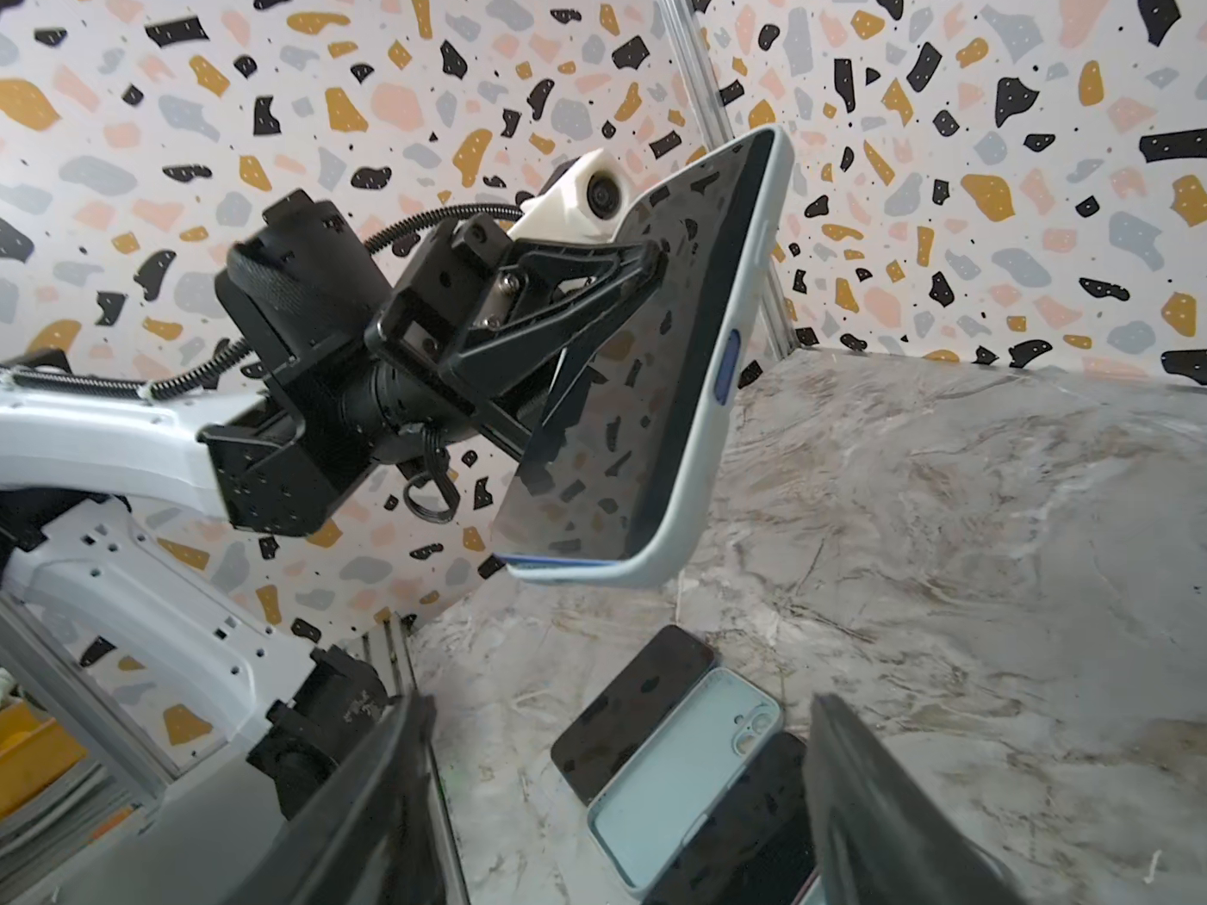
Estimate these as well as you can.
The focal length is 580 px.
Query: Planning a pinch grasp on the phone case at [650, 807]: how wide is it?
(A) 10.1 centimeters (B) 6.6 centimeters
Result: (B) 6.6 centimeters
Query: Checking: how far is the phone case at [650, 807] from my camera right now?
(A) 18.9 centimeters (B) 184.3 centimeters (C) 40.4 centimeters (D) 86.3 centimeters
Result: (C) 40.4 centimeters
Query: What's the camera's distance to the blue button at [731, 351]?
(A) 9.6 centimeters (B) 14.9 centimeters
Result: (B) 14.9 centimeters
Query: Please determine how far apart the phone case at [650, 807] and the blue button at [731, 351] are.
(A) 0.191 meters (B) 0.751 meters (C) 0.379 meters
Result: (C) 0.379 meters
